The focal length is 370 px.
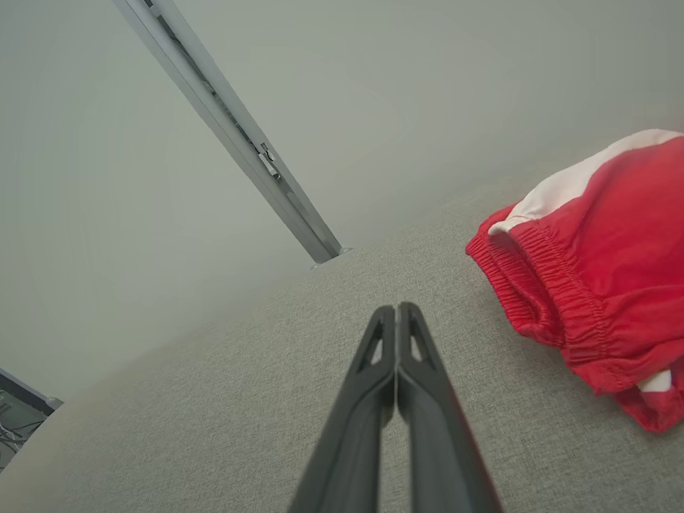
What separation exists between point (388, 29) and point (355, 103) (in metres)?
0.126

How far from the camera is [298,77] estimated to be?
0.669 metres

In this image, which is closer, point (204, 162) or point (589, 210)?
point (589, 210)

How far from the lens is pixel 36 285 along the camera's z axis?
944 millimetres

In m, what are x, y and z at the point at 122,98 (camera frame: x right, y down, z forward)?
(-0.379, -0.275, 0.708)

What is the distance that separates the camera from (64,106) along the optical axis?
0.722 metres

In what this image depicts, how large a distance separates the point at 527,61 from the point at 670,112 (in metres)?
0.291

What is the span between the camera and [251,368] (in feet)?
1.255

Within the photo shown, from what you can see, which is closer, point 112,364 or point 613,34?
point 613,34

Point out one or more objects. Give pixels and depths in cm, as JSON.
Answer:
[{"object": "tabletop", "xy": [213, 417], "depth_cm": 35.0}]

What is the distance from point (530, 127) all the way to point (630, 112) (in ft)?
0.595

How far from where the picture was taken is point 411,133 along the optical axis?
691mm

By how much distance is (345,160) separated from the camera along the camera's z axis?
73.5 centimetres

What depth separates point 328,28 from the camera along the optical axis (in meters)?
0.623

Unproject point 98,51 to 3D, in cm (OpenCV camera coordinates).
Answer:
(-39.8, -33.6, 67.2)

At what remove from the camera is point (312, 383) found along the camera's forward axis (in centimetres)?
31.0

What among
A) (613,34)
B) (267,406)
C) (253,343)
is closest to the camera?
(267,406)

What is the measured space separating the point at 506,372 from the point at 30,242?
1028 mm
